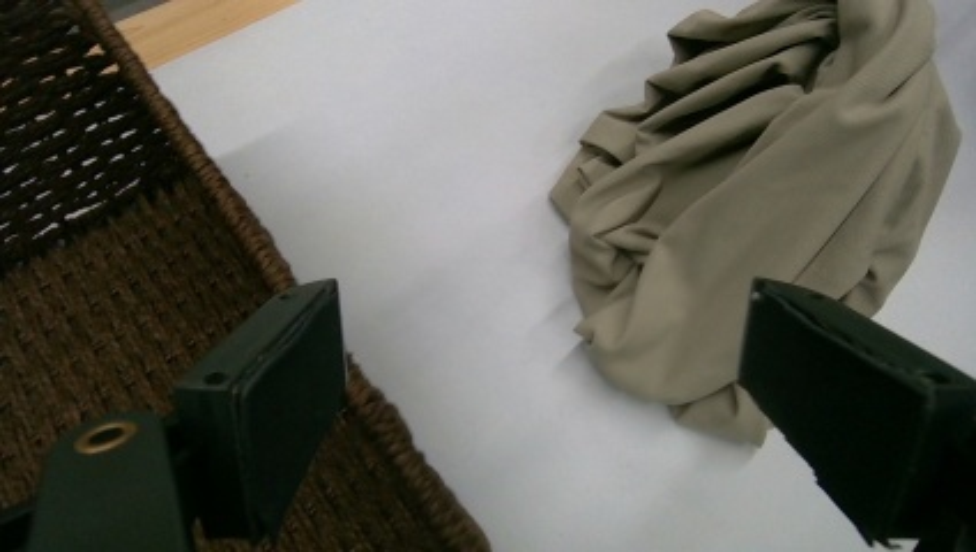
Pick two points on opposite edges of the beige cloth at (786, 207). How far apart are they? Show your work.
True span ≈ 15.9 cm
Edge pixels: (648, 87), (886, 293)
Span in pixels = √((886 - 648)² + (293 - 87)²) = 315 px
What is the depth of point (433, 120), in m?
0.332
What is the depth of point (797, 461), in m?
0.239
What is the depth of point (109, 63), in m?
0.234
